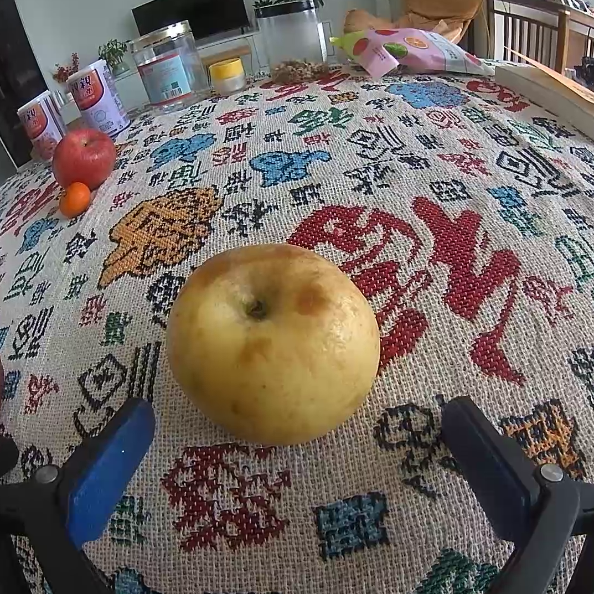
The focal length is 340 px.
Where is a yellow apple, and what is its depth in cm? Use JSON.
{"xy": [270, 342], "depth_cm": 8.6}
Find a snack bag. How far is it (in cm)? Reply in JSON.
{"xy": [407, 51], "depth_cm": 32.3}
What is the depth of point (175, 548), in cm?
9.3
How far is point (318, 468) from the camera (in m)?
0.11
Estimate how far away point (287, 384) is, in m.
0.08
